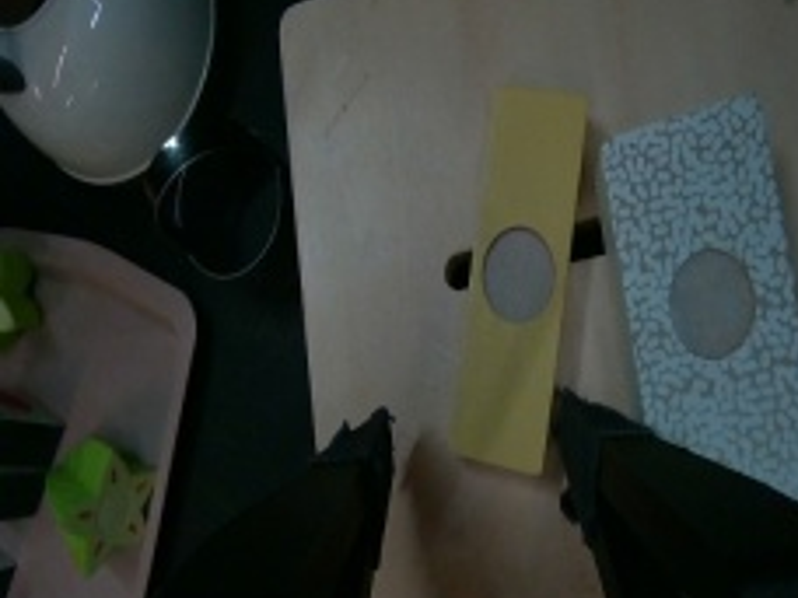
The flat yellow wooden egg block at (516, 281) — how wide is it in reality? 0.9 inches
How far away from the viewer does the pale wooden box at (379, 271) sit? 6.4 inches
